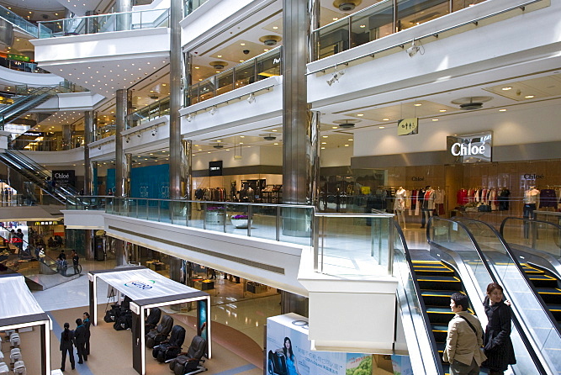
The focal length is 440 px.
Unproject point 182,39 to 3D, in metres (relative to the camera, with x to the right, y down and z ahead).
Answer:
(-4.07, -6.05, 18.01)

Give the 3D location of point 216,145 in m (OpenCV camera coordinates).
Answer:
(-3.20, -2.04, 21.70)

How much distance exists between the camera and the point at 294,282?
930 cm

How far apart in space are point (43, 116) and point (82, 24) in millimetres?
16950

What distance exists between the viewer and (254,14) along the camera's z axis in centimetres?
1407

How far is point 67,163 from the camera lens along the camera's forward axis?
3357cm

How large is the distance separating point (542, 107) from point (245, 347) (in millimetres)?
10360

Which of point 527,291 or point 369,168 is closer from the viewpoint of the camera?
point 527,291

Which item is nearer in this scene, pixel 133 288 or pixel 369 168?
pixel 133 288

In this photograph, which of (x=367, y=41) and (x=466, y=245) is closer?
(x=466, y=245)

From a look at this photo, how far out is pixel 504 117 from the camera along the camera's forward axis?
1251 cm

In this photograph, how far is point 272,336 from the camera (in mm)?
10306

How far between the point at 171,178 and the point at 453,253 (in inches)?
516

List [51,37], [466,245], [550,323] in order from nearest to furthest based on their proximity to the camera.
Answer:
1. [550,323]
2. [466,245]
3. [51,37]

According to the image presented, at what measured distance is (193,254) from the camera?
42.7 ft

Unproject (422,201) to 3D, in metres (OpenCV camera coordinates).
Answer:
(4.28, 0.44, 14.01)

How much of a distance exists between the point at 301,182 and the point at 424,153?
4495mm

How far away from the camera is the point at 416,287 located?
5.65 metres

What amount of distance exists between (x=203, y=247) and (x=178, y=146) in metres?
6.98

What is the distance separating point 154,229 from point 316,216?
10.3 metres

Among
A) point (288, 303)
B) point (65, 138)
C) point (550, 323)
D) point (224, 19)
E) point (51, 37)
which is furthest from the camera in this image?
point (65, 138)

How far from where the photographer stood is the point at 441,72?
29.1 feet

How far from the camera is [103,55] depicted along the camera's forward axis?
18.5 metres
